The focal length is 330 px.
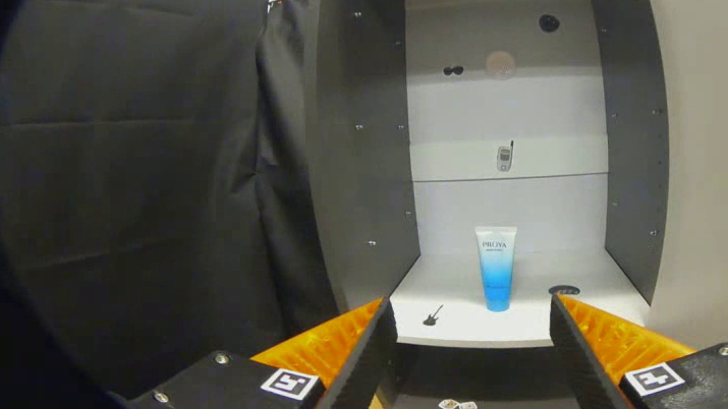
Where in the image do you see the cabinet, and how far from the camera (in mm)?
(361, 88), 399 mm

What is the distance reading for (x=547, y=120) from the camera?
0.47 m

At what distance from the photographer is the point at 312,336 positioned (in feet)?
0.40

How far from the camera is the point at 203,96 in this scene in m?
0.94

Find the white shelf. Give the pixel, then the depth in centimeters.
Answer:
(468, 327), 36.2 centimeters

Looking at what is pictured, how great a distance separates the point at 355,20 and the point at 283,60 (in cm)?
78.0

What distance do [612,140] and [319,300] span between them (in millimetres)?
993

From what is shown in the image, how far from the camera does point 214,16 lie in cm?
90.4

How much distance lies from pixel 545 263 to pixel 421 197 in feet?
0.83

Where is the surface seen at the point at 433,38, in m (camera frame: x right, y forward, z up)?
(0.105, 0.515, 0.337)

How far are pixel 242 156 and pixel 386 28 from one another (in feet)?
2.41

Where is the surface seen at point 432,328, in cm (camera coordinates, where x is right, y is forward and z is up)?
(7.0, 37.6, -17.3)

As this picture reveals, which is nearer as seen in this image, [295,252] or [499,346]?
[499,346]

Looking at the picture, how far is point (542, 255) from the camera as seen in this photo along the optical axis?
507mm

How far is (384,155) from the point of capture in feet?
1.54

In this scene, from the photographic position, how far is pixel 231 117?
102.6 centimetres

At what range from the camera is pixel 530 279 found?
439 millimetres

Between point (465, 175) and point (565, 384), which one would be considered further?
point (465, 175)
